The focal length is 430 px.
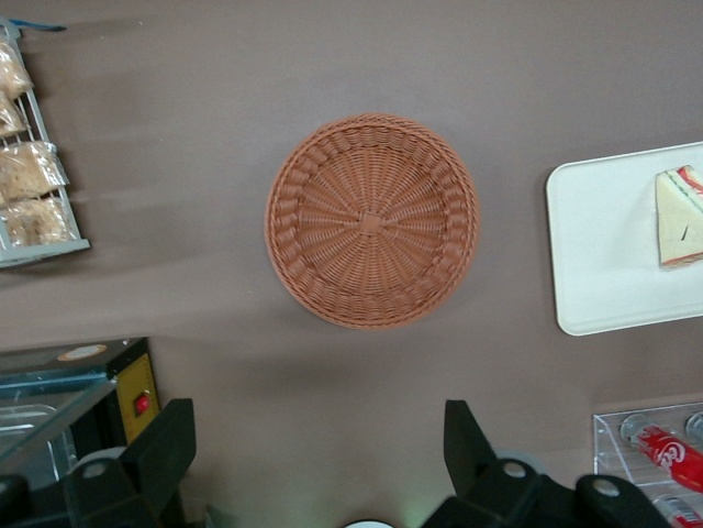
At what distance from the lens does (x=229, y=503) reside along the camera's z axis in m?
0.71

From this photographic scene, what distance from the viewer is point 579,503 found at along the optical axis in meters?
0.10

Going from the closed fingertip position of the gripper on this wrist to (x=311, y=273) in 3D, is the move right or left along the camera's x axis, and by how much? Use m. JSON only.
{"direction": "left", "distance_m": 0.051}

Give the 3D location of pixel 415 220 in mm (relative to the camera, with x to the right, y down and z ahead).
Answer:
(89, -72, 624)

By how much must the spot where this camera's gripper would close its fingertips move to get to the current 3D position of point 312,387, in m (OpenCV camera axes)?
(-0.055, 0.135, 0.514)

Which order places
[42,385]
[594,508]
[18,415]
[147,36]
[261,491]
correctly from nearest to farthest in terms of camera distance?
[594,508], [18,415], [42,385], [147,36], [261,491]

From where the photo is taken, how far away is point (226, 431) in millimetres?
687

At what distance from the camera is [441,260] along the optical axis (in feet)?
2.04

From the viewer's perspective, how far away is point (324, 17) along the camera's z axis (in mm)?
592

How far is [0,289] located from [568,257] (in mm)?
867

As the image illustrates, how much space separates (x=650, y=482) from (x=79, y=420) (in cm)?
87.4

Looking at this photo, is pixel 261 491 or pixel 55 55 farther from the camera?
pixel 261 491

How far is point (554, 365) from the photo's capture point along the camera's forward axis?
26.75 inches

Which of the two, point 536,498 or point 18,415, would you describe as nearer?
point 536,498

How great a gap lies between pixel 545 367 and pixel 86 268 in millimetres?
731

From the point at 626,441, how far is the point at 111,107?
0.95m

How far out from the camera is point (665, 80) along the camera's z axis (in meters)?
0.61

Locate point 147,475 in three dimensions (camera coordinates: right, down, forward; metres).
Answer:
(-0.056, 0.056, 0.115)

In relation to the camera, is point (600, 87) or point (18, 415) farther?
point (600, 87)

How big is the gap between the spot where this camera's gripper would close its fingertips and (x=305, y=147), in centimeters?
45.9

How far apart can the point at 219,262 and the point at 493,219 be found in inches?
16.50

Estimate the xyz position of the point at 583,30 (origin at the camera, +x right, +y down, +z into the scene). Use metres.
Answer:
(0.325, -0.340, 0.601)

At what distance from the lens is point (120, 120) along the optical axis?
609mm

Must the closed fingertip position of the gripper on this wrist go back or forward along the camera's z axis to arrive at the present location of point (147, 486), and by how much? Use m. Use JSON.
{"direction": "back", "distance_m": 0.048}

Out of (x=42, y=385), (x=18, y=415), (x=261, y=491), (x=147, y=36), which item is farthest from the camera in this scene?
(x=261, y=491)

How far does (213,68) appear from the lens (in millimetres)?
600

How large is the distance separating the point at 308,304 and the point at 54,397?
1.098 ft
